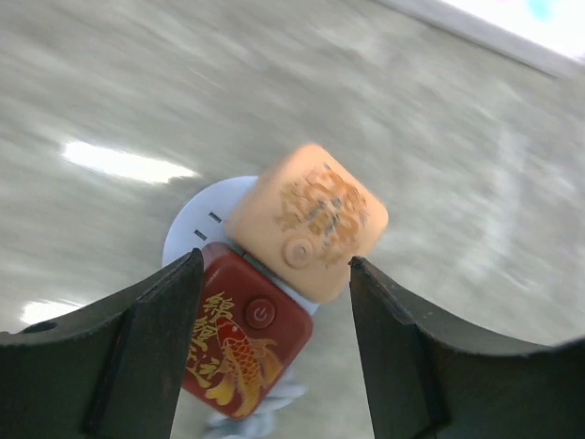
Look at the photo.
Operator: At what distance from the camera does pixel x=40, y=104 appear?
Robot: 20.2 cm.
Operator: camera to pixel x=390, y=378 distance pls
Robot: 9.2 cm.
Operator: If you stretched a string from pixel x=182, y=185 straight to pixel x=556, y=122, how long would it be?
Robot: 31.5 cm.
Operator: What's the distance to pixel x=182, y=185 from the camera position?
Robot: 22.7 cm.
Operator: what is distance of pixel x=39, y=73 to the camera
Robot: 20.1 cm.
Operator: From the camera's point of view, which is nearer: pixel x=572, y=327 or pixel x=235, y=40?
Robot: Pixel x=235, y=40.
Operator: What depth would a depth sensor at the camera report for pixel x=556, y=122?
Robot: 31.5 cm.
